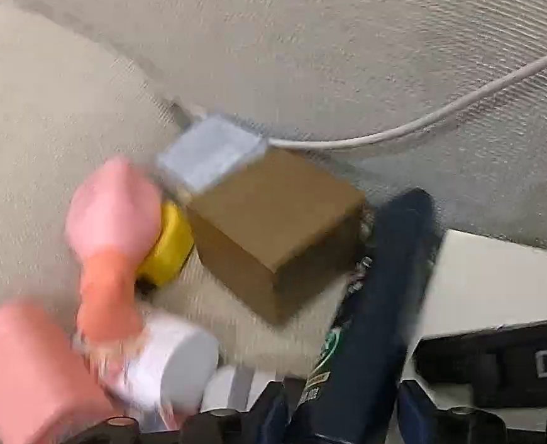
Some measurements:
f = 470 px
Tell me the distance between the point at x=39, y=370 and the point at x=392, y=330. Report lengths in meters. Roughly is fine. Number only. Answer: 0.13
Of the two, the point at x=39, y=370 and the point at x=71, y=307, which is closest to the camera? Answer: point at x=39, y=370
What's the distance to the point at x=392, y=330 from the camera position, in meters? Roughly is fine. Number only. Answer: 0.14
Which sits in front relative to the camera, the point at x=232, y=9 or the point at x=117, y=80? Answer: point at x=232, y=9
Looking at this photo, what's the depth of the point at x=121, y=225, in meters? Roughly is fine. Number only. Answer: 0.18
